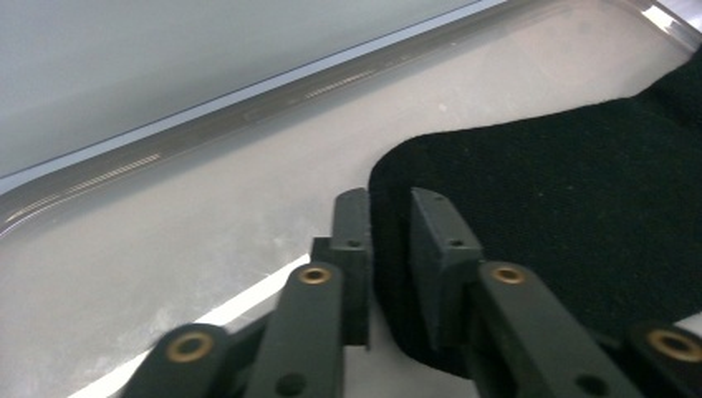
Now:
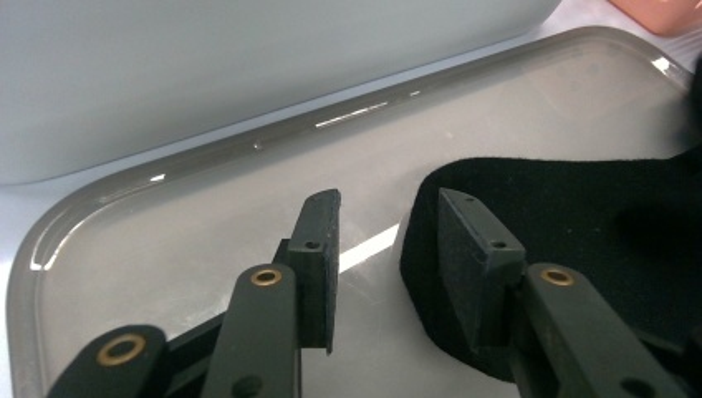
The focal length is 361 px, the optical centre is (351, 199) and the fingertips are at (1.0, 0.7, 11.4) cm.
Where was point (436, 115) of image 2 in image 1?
[422, 81]
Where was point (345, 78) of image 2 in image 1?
[335, 42]
